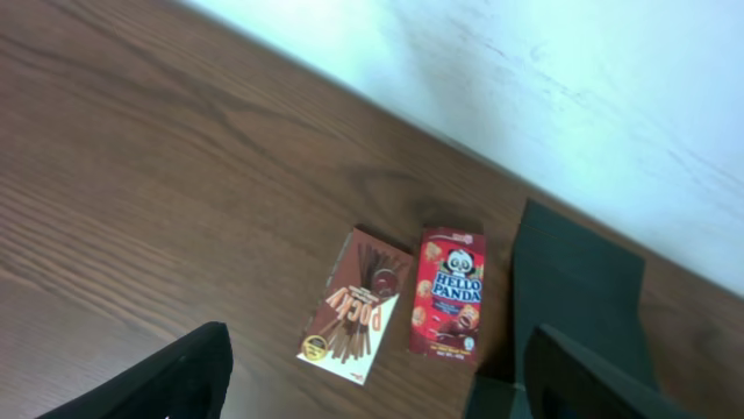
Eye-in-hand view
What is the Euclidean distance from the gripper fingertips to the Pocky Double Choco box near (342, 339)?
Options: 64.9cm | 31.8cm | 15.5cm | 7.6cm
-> 31.8cm
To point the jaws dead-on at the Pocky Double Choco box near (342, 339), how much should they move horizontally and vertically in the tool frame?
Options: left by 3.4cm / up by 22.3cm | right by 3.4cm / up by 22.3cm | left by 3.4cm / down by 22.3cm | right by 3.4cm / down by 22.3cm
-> left by 3.4cm / down by 22.3cm
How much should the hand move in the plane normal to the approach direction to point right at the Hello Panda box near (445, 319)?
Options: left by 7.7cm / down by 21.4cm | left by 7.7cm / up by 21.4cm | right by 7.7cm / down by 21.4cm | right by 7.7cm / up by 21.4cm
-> right by 7.7cm / down by 21.4cm
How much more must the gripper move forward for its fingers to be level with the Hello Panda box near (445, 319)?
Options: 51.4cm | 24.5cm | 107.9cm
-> 24.5cm
